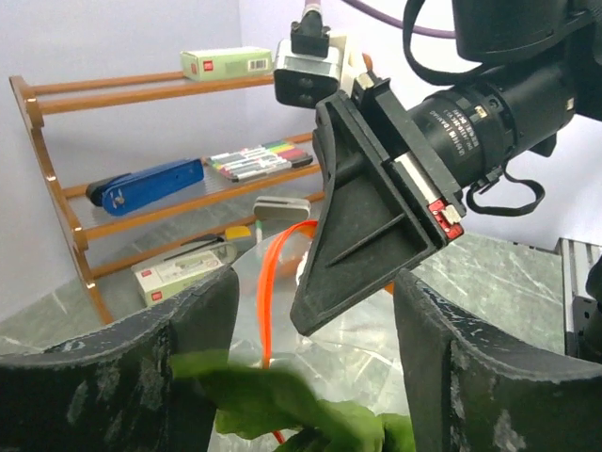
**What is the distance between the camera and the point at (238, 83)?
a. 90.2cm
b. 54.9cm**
b

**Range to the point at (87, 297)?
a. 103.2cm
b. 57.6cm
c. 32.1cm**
b

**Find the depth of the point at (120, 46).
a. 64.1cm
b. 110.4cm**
a

